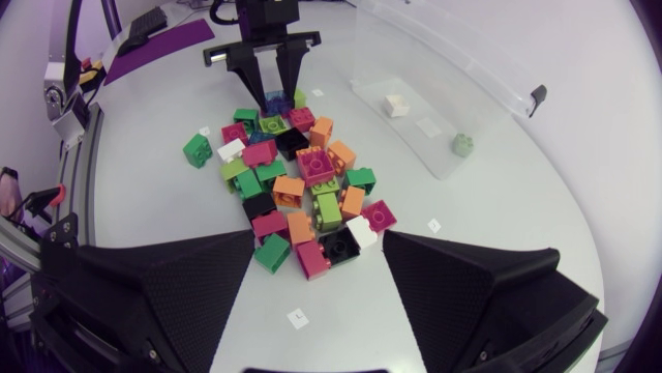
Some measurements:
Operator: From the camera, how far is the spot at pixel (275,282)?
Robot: 218 millimeters
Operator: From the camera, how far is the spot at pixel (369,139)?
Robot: 340 millimeters
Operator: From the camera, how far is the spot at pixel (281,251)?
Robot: 207 millimeters
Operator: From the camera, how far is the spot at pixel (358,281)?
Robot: 226 millimeters
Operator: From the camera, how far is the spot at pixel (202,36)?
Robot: 521 millimeters
